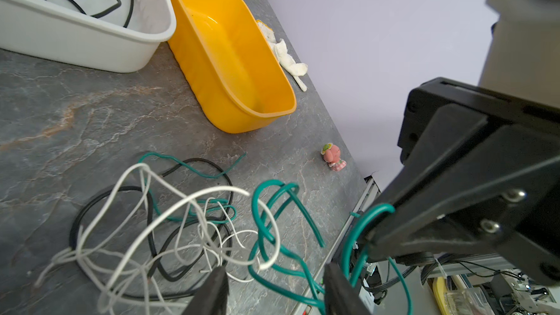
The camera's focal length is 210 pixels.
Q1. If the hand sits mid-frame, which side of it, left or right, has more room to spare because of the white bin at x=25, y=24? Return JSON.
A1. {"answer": "right"}

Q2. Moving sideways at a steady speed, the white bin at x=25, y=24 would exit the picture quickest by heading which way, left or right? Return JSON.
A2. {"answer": "left"}

